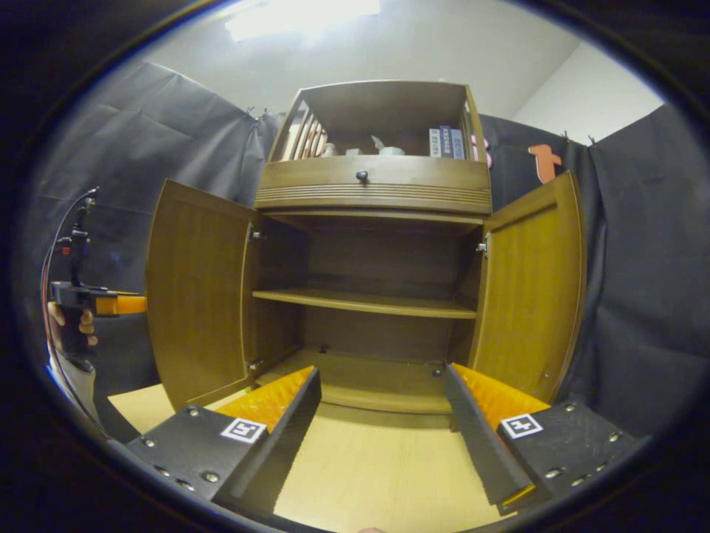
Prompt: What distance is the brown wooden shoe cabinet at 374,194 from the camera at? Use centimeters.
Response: 49.0 cm.

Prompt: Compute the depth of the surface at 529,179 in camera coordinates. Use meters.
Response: 0.768 m.

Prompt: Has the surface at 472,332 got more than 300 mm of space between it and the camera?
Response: Yes.

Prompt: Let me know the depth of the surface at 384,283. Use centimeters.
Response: 83.3 cm.

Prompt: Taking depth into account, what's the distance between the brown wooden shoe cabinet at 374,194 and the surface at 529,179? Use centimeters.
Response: 81.6 cm.

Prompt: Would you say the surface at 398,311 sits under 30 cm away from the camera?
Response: No.

